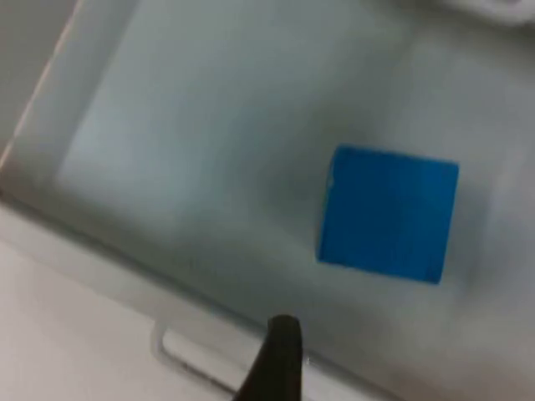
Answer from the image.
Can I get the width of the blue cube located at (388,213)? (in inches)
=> 1.9 inches
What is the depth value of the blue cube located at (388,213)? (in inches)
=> 8.0 inches
